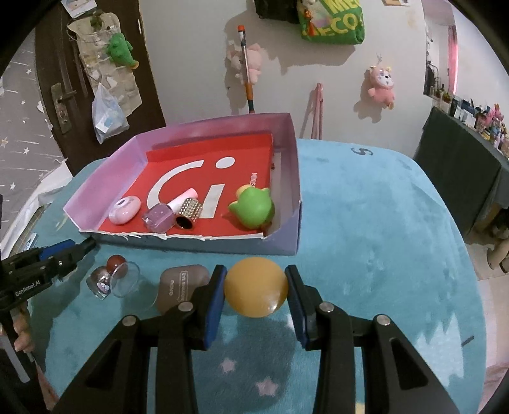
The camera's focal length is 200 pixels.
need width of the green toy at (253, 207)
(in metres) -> 0.042 m
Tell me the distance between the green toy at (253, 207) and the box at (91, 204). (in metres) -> 0.268 m
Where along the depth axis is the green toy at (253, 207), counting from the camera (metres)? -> 0.189 m
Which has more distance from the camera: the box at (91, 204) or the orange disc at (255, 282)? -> the box
